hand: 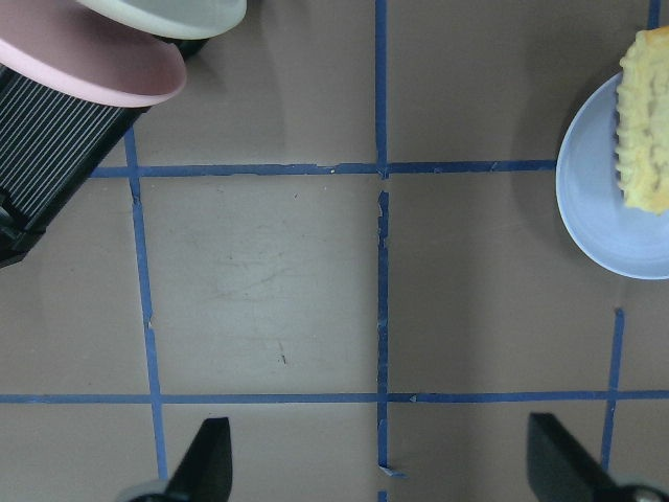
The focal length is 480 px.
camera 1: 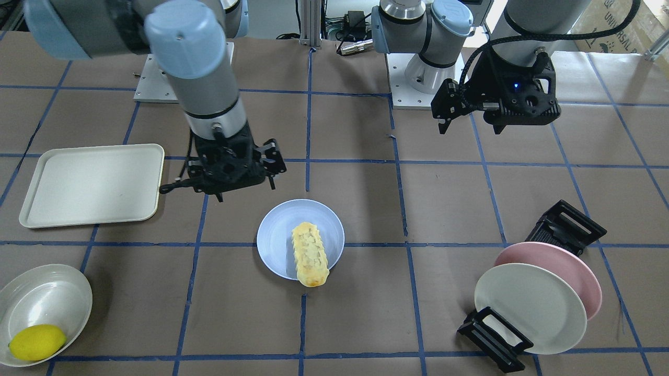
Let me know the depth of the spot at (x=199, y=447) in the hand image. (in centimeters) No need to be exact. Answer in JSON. {"value_cm": 13}
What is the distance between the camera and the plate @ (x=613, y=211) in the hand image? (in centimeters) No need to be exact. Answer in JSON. {"value_cm": 46}
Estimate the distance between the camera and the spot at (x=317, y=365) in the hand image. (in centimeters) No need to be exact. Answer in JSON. {"value_cm": 50}
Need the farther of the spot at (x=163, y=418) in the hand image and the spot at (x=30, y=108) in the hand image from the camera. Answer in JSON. {"value": "spot at (x=163, y=418) in the hand image"}
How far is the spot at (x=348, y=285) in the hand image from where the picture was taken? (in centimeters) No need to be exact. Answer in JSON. {"value_cm": 49}
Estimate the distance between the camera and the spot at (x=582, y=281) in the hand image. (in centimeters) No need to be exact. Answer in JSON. {"value_cm": 48}
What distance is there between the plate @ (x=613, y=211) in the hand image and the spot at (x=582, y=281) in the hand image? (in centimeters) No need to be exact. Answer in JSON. {"value_cm": 7}
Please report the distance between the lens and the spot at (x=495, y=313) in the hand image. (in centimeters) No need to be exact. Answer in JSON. {"value_cm": 49}
